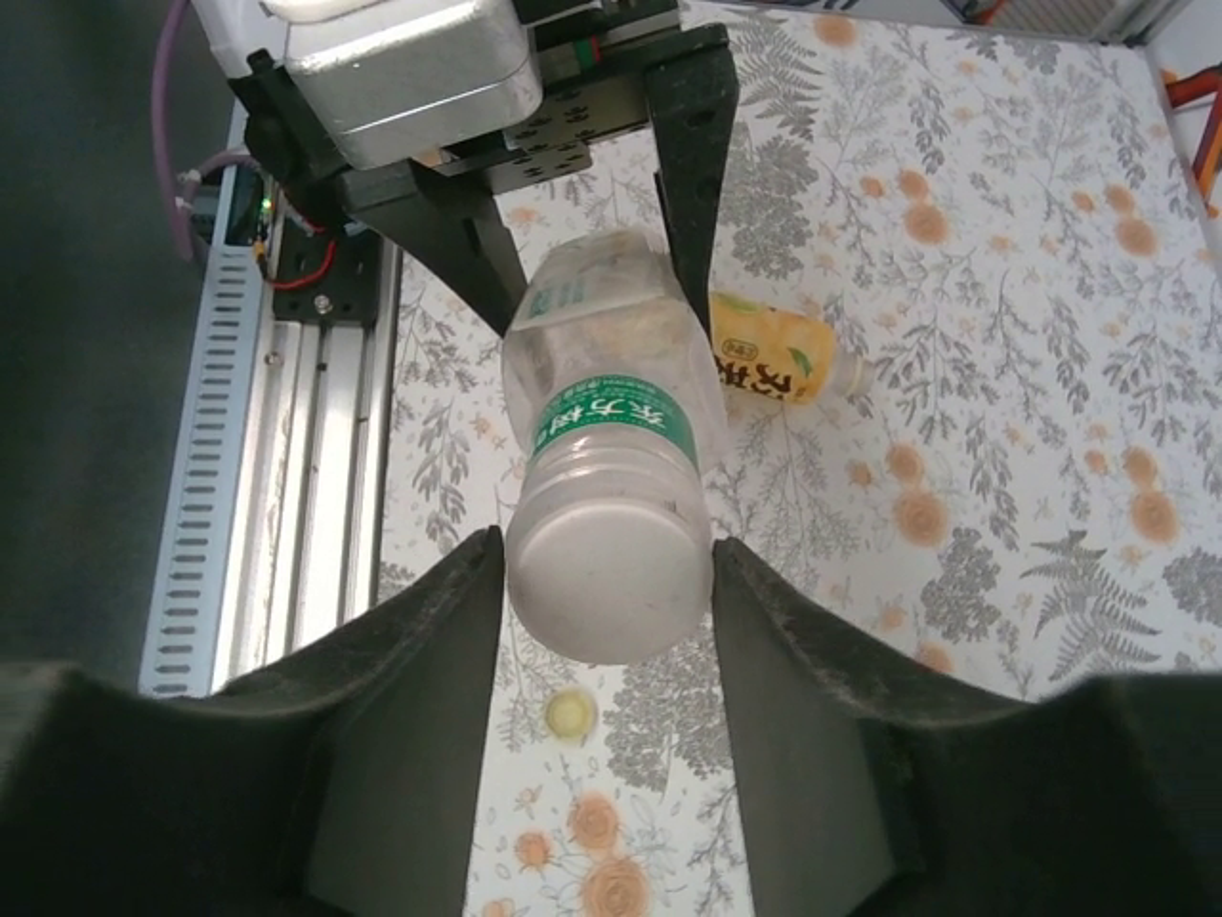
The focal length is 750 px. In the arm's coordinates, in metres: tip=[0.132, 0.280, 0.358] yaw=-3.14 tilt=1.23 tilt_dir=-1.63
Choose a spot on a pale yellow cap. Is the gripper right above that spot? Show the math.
Pale yellow cap: at (568, 715)
Where the gripper would land: (605, 552)
Gap right in the picture ≈ 0.027 m (measured in the arm's xy plane; from this camera angle, the point appears left of the landing spot)
Gap up in the picture ≈ -0.022 m
Picture right, in the arm's axes = (cos(yaw), sin(yaw)) = (cos(-3.14), sin(-3.14)) = (-1.000, -0.002)
Picture up, in the arm's axes = (-sin(yaw), cos(yaw)) = (0.002, -1.000)
Move = gap right × picture right + gap up × picture up = 0.027 × (-1.000, -0.002) + (-0.022) × (0.002, -1.000) = (-0.027, 0.022) m
New position = tip + move = (0.132, 0.280) + (-0.027, 0.022) = (0.105, 0.302) m
Length of the move = √((-0.027)² + 0.022²) = 0.035 m
Lined up (within 0.02 m)? 0.035 ≥ 0.02, so no
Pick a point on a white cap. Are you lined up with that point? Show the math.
White cap: at (608, 574)
Where the gripper would land: (605, 552)
Gap right in the picture ≈ -0.001 m
Gap up in the picture ≈ -0.006 m
Picture right, in the arm's axes = (cos(yaw), sin(yaw)) = (cos(-3.14), sin(-3.14)) = (-1.000, -0.002)
Picture up, in the arm's axes = (-sin(yaw), cos(yaw)) = (0.002, -1.000)
Move = gap right × picture right + gap up × picture up = -0.001 × (-1.000, -0.002) + (-0.006) × (0.002, -1.000) = (0.001, 0.006) m
New position = tip + move = (0.132, 0.280) + (0.001, 0.006) = (0.133, 0.286) m
Length of the move = √(0.001² + 0.006²) = 0.006 m
Lined up (within 0.02 m)? 0.006 < 0.02, so yes
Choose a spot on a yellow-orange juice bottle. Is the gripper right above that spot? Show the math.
Yellow-orange juice bottle: at (770, 358)
Where the gripper would land: (605, 552)
Gap right in the picture ≈ 0.152 m
Gap up in the picture ≈ 0.206 m
Picture right, in the arm's axes = (cos(yaw), sin(yaw)) = (cos(-3.14), sin(-3.14)) = (-1.000, -0.002)
Picture up, in the arm's axes = (-sin(yaw), cos(yaw)) = (0.002, -1.000)
Move = gap right × picture right + gap up × picture up = 0.152 × (-1.000, -0.002) + 0.206 × (0.002, -1.000) = (-0.152, -0.206) m
New position = tip + move = (0.132, 0.280) + (-0.152, -0.206) = (-0.020, 0.074) m
Length of the move = √((-0.152)² + (-0.206)²) = 0.256 m
Lined up (within 0.02 m)? 0.256 ≥ 0.02, so no
